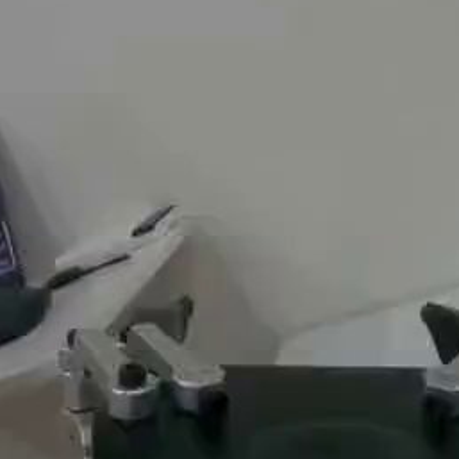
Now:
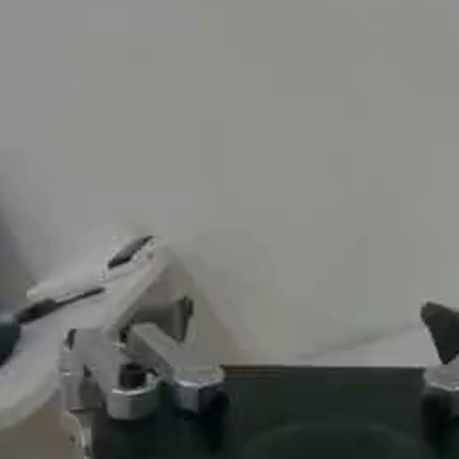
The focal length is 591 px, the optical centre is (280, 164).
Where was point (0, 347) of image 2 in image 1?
[31, 312]
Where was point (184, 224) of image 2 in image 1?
[205, 193]
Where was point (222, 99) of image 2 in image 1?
[240, 70]
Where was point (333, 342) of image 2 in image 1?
[351, 307]
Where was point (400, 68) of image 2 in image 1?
[417, 37]
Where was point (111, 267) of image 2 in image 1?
[135, 235]
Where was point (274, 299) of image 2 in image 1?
[293, 266]
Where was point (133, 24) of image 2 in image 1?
out of view
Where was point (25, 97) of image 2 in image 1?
[48, 71]
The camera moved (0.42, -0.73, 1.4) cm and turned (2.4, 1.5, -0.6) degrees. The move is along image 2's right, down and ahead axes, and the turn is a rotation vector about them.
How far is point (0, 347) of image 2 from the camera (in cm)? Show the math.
Same point in image 1: (31, 312)
Lens distortion: small
With the camera's turn undone = (31, 312) rotated by (-2.4, -1.5, 0.6) degrees = (8, 338)
Disparity in y = 338 − 347 = -9 px, too small to triangulate
Estimated depth ≈ 58.1 cm
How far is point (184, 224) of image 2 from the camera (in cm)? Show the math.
Same point in image 1: (205, 193)
Lens distortion: small
With the camera's turn undone = (205, 193) rotated by (-2.4, -1.5, 0.6) degrees = (189, 217)
Disparity in y = 217 − 224 = -7 px, too small to triangulate
Estimated depth ≈ 79.0 cm
